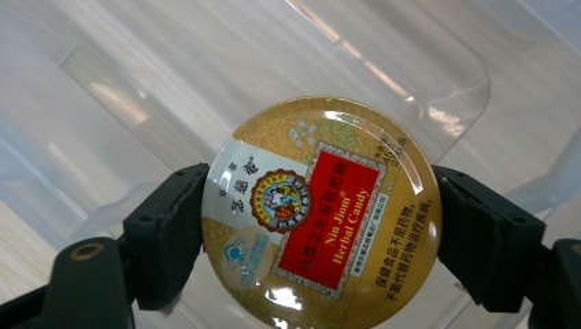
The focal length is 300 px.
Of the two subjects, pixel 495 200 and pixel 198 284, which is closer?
pixel 495 200

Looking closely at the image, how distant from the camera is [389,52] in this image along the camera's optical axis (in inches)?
7.09

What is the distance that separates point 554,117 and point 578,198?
5.0cm

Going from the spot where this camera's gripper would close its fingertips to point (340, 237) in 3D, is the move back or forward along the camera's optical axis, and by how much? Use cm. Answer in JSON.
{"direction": "back", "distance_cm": 3.0}

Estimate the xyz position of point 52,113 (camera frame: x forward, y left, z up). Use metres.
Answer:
(0.184, 0.148, 0.032)

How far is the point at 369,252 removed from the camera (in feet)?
0.267

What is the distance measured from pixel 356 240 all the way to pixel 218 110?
0.129 m

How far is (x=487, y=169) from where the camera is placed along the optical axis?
0.583 feet

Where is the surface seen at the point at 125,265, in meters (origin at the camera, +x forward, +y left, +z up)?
(0.065, 0.036, -0.022)

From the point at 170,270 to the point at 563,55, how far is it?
238 millimetres

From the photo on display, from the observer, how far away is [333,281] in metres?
0.082

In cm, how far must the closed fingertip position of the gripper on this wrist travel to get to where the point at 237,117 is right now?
8.8

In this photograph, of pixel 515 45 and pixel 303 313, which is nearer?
pixel 303 313

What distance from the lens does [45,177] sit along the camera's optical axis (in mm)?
183

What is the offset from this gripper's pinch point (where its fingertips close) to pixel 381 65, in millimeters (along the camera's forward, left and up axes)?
(68, -47, 67)

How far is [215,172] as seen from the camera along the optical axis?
85mm

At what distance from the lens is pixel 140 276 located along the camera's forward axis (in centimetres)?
6.7

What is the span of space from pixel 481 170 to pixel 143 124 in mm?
207

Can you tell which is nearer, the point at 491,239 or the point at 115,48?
the point at 491,239

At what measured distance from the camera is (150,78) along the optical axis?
0.183 meters

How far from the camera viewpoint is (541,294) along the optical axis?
6.3 cm

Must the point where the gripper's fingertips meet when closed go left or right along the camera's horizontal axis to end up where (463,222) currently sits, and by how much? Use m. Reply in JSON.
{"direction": "right", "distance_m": 0.037}

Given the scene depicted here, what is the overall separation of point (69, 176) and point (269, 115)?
16.6 centimetres

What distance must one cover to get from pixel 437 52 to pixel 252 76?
11.3 centimetres

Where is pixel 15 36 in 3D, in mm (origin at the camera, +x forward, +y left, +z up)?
(185, 171, 80)
